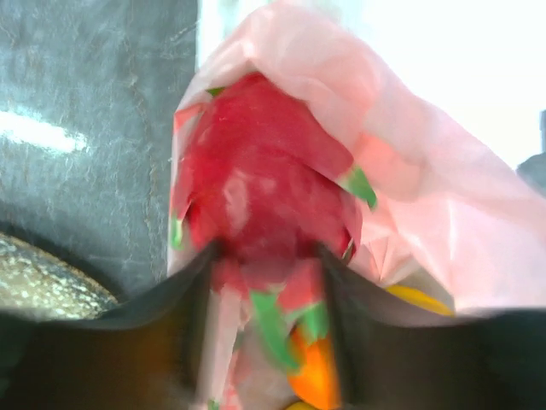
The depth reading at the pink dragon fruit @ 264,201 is 5.2 inches.
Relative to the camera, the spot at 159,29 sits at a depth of 6.9 inches.
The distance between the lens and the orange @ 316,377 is 9.9 inches.
